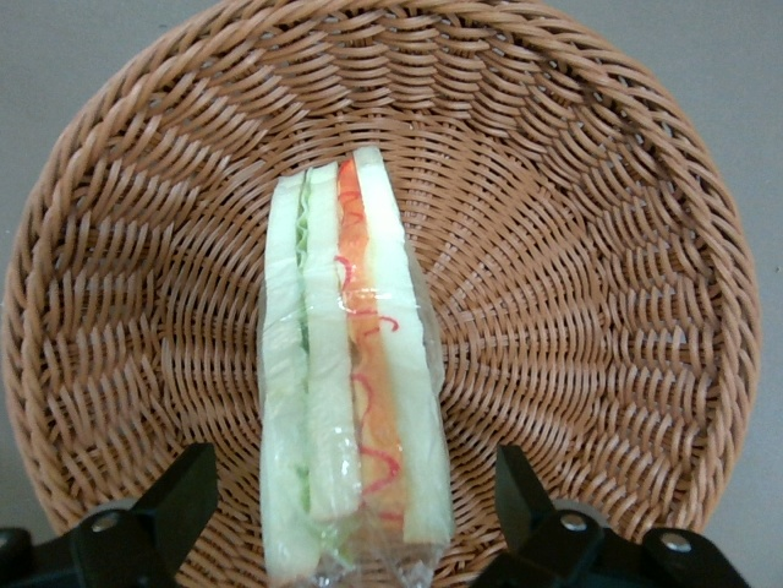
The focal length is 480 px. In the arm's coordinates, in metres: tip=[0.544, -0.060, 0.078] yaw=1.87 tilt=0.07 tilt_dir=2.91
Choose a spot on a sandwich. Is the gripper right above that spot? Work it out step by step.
Sandwich: pixel (351, 404)
Going straight down, the gripper lands at: (359, 452)
Error right in the image ≈ 0.000 m
Error up in the image ≈ 0.027 m
Image right, in the arm's axes = (cos(yaw), sin(yaw)) = (cos(1.87), sin(1.87)) = (-0.295, 0.956)
Image up, in the arm's axes = (-sin(yaw), cos(yaw)) = (-0.956, -0.295)
Move = error right × image right + error up × image up = 0.000 × (-0.295, 0.956) + 0.027 × (-0.956, -0.295) = (-0.026, -0.008) m
New position = tip + move = (0.544, -0.060) + (-0.026, -0.008) = (0.518, -0.068) m
Distance to move = √((-0.026)² + (-0.008)²) = 0.027 m
Lined up (within 0.02 m)? 0.027 ≥ 0.02, so no
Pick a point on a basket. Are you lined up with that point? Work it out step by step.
Basket: pixel (587, 281)
Going straight down, the gripper lands at: (359, 452)
Error right in the image ≈ 0.106 m
Error up in the image ≈ 0.053 m
Image right, in the arm's axes = (cos(yaw), sin(yaw)) = (cos(1.87), sin(1.87)) = (-0.295, 0.956)
Image up, in the arm's axes = (-sin(yaw), cos(yaw)) = (-0.956, -0.295)
Move = error right × image right + error up × image up = 0.106 × (-0.295, 0.956) + 0.053 × (-0.956, -0.295) = (-0.082, 0.086) m
New position = tip + move = (0.544, -0.060) + (-0.082, 0.086) = (0.462, 0.026) m
Distance to move = √((-0.082)² + 0.086²) = 0.119 m
Lined up (within 0.02 m)? 0.119 ≥ 0.02, so no
